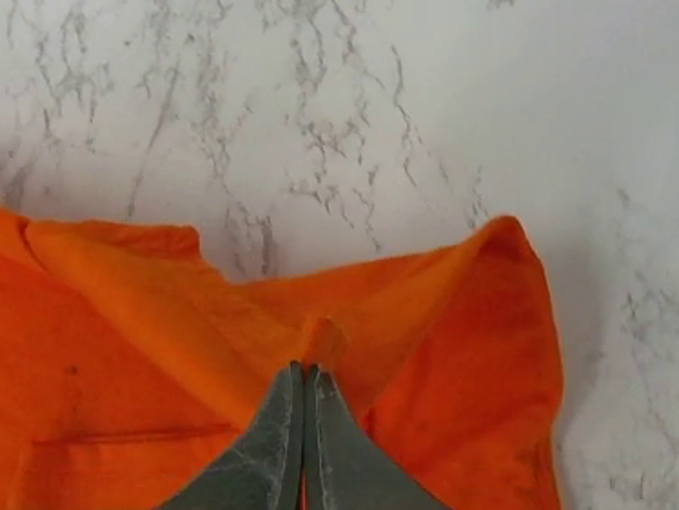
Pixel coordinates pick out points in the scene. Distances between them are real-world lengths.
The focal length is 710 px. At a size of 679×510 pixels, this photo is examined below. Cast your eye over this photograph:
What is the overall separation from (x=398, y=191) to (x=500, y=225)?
5.4 centimetres

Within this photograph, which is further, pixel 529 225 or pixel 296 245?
pixel 296 245

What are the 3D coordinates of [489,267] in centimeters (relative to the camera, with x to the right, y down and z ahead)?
(6.0, 0.5, 28.5)

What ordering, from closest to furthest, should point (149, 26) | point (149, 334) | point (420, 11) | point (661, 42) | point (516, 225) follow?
point (149, 334)
point (516, 225)
point (661, 42)
point (420, 11)
point (149, 26)

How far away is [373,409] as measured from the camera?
28.6 cm

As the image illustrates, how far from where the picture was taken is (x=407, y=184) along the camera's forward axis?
1.038 feet

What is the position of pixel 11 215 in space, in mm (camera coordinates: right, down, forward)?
(-152, -19, 325)

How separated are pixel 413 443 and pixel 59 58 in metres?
0.28

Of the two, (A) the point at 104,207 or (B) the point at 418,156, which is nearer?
(B) the point at 418,156

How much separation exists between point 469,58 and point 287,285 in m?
0.13

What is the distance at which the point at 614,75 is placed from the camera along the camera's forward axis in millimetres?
305

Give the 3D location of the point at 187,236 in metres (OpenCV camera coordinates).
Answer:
(-0.069, -0.008, 0.321)

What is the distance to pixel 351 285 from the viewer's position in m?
0.30

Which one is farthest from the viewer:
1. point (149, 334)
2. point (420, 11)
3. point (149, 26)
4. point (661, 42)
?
point (149, 26)

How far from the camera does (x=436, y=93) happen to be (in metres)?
0.32

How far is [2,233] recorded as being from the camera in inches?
12.97

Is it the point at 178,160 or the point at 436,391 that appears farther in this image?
the point at 178,160

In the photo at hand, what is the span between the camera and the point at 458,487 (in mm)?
264

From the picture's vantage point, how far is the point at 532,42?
1.045ft

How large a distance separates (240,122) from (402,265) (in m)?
0.11

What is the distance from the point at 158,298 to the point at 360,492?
183 mm

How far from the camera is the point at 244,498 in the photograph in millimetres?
82

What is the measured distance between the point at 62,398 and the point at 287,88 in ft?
0.60
